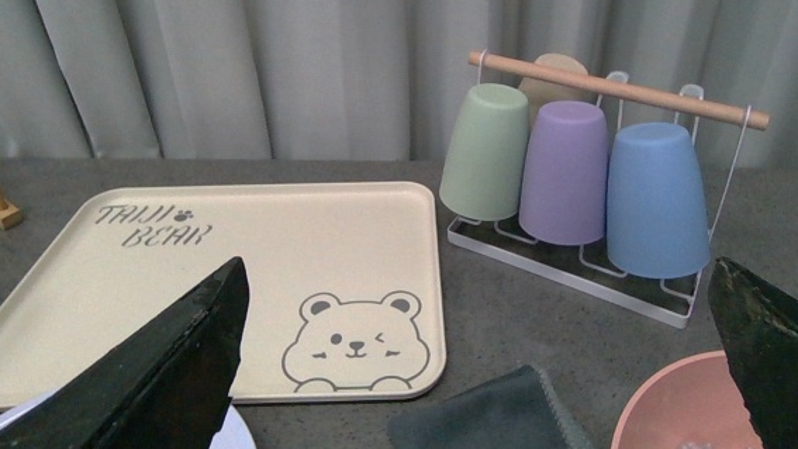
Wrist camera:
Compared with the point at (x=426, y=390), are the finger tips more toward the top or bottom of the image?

top

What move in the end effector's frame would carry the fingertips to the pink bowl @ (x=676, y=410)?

right 139 millimetres, down 224 millimetres, forward 126 millimetres

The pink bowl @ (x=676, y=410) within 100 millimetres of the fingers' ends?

no

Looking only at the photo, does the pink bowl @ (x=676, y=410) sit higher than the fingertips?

no

